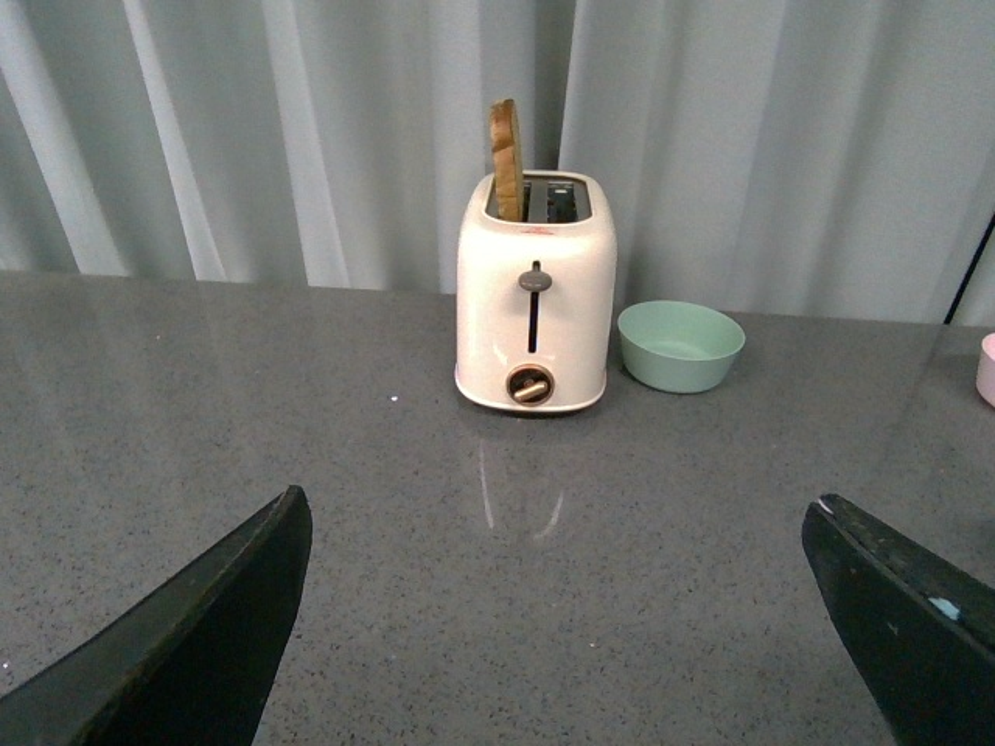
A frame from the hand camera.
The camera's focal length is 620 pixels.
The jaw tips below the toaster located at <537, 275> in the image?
Yes.
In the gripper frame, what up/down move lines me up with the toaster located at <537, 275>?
Down 3.5 inches.
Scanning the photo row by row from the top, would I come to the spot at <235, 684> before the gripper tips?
No.
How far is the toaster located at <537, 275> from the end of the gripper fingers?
14.3 inches.
